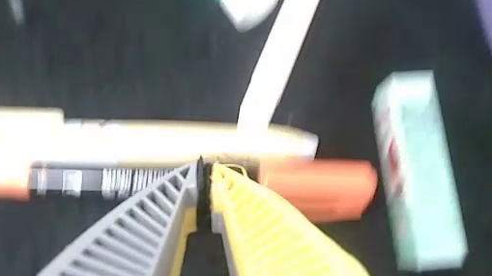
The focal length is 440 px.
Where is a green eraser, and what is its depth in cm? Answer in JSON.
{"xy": [416, 168], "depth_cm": 15.1}
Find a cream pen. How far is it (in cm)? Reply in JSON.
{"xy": [122, 139], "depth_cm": 14.7}
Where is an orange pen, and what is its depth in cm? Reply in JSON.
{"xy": [314, 182], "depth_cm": 14.7}
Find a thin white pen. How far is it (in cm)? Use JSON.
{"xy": [300, 4], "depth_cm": 17.8}
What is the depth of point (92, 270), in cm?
8.6
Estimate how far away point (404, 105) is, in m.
0.158
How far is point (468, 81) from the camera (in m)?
0.176
